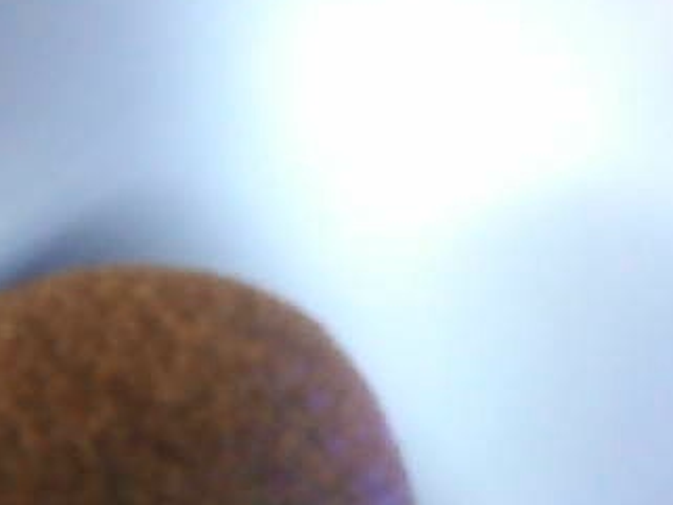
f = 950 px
[request] quick q: pixel (156, 187) under 500 millimeters from the cam?
A: No
B: Yes
[reply] B: Yes
[request] Estimate how far pixel (529, 13) lies from pixel (156, 187) in the physical scene.
A: 316 millimeters
B: 142 millimeters
C: 95 millimeters
D: 212 millimeters
[reply] C: 95 millimeters
[request] Estimate the camera's range to pixel (401, 332).
A: 218 millimeters
B: 141 millimeters
[reply] A: 218 millimeters
